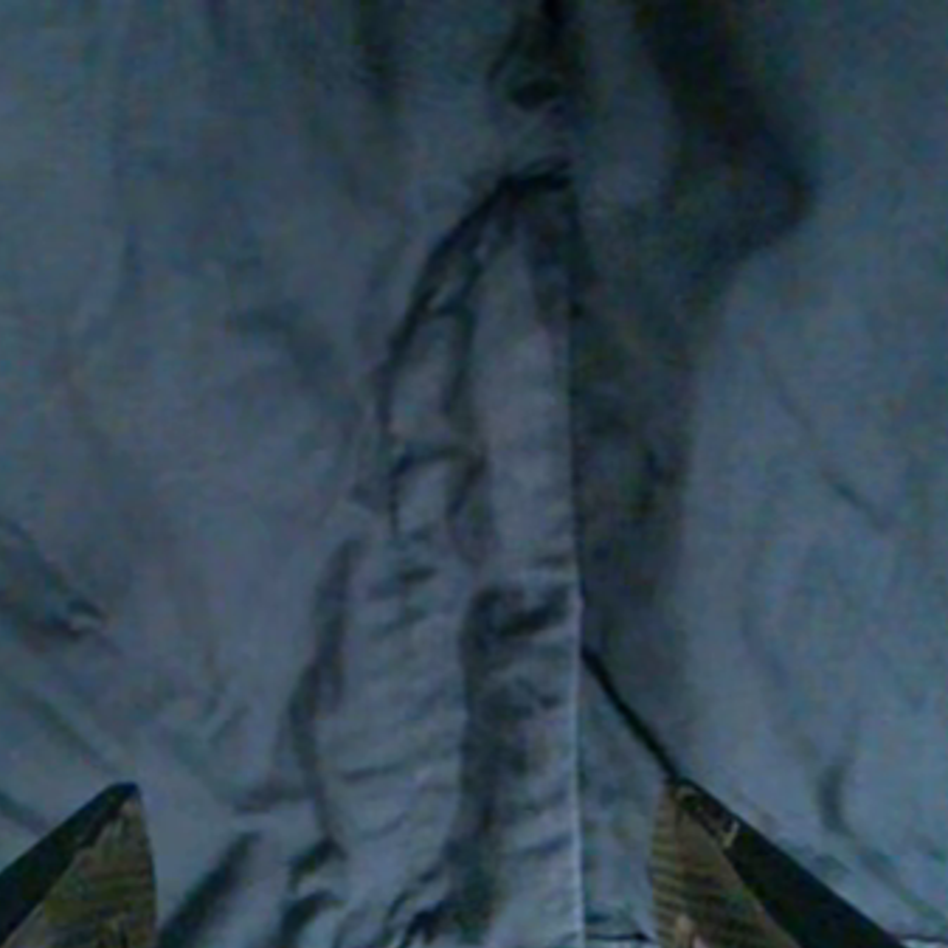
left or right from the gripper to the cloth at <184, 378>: left
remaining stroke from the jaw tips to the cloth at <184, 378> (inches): 4.2
